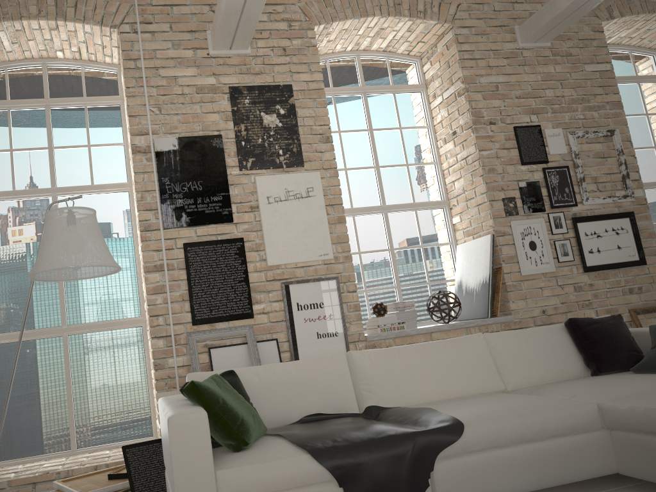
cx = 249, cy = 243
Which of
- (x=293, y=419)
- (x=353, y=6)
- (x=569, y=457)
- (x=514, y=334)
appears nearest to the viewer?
(x=569, y=457)

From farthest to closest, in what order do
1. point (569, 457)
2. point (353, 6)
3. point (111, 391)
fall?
point (353, 6)
point (111, 391)
point (569, 457)

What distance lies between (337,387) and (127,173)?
10.0 ft

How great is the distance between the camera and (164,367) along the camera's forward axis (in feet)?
14.7

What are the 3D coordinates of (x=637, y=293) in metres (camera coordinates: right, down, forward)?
(3.72, 0.48, 5.47)

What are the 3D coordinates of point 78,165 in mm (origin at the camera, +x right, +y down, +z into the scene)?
(-1604, -727, 5363)

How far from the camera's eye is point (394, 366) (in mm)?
3462

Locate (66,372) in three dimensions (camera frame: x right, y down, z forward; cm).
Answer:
(-159, 113, 498)

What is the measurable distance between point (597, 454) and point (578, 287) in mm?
3018

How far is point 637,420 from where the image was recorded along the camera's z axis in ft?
8.56

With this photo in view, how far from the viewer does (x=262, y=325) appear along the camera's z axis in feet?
15.5

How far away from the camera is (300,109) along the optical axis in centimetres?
515

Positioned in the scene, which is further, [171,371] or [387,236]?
[387,236]

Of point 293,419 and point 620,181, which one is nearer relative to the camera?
point 293,419

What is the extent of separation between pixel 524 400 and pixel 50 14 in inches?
180

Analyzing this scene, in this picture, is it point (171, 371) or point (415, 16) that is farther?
point (415, 16)

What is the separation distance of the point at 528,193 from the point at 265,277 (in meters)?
2.70

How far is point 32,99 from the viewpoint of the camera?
538 centimetres

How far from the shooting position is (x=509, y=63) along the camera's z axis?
5685mm

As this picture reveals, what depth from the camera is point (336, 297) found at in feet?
16.0

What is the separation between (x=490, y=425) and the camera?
2695 millimetres

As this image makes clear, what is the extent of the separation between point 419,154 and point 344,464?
4.30 metres

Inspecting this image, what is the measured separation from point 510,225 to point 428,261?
2.85 ft
